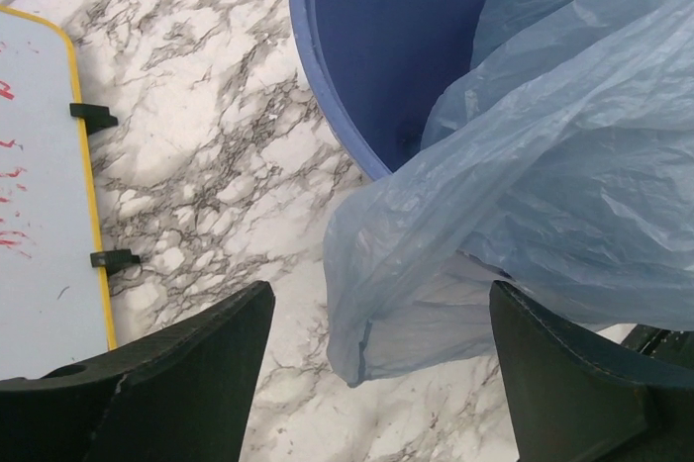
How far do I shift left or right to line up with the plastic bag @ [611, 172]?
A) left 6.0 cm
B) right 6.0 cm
B) right 6.0 cm
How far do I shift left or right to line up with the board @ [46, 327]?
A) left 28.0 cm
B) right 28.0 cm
A) left 28.0 cm
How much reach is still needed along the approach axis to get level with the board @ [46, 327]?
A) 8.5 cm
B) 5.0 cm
A) 8.5 cm
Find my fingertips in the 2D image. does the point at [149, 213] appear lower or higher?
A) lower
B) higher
B) higher
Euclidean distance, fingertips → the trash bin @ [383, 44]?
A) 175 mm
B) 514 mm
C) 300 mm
A) 175 mm
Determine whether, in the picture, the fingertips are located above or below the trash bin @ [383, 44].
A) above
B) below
B) below
